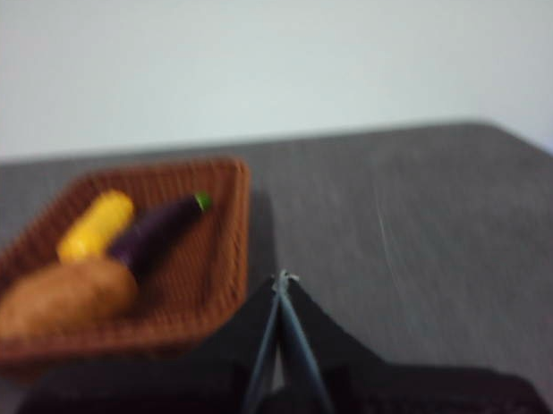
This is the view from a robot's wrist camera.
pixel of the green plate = Not in the image.
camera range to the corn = 368mm.
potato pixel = (68,298)
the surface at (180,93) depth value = 704mm.
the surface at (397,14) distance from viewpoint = 665mm.
